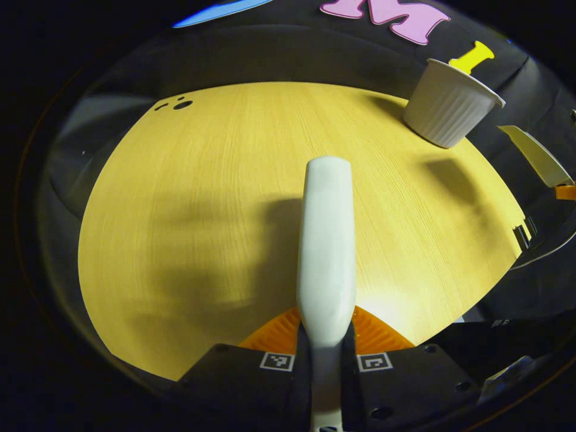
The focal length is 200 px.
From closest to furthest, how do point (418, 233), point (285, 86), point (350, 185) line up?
point (350, 185)
point (418, 233)
point (285, 86)

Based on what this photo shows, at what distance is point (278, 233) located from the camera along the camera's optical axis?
0.21 metres

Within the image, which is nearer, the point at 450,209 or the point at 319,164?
the point at 319,164

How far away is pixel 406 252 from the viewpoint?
0.20 m

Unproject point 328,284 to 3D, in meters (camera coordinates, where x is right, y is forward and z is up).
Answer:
(0.021, 0.096, -0.042)

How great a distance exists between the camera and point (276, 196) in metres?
0.23

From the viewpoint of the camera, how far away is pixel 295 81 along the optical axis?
1.516 ft

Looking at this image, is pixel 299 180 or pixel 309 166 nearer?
pixel 309 166

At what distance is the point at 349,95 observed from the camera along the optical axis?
431 millimetres

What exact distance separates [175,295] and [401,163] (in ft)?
1.30

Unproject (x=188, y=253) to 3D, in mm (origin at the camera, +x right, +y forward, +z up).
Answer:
(-111, 187, -45)

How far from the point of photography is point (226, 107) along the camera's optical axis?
1.132ft

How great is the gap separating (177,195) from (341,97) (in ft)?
1.55

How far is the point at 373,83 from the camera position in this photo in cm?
46.2

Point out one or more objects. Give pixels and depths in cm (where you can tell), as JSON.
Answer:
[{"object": "yellow table", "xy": [210, 198], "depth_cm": 22.5}, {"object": "dustpan", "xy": [540, 159]}, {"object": "bin", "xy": [450, 102], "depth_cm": 22.1}]

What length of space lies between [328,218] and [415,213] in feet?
0.63

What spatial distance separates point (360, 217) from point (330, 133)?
19.1 cm

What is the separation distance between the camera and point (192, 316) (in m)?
0.15
